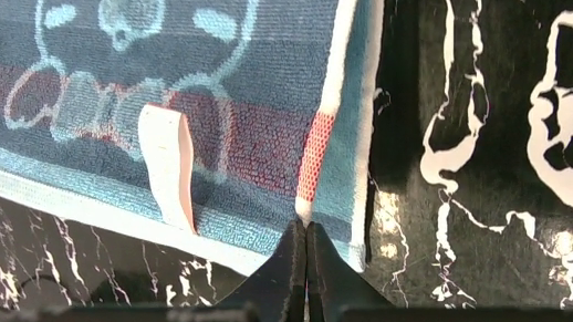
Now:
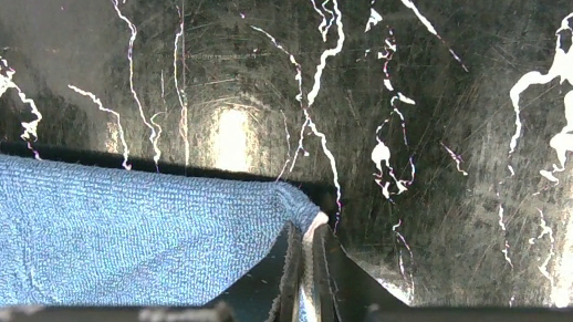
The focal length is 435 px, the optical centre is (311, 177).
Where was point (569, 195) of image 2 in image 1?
out of view
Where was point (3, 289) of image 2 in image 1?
out of view
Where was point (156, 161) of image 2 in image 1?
out of view
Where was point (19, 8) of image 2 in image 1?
out of view
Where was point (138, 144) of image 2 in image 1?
out of view
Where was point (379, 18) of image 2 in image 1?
out of view
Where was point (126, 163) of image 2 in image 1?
out of view
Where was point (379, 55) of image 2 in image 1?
out of view
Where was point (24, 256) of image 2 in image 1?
out of view
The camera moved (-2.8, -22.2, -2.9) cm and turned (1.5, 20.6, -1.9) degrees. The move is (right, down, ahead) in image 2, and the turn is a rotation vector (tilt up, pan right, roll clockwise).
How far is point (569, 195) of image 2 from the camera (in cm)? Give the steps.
Same point in image 1: out of view, so can't triangulate
Estimated depth: about 13.5 cm
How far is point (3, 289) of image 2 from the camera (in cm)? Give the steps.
Same point in image 1: out of view, so can't triangulate
Estimated depth: about 17.2 cm
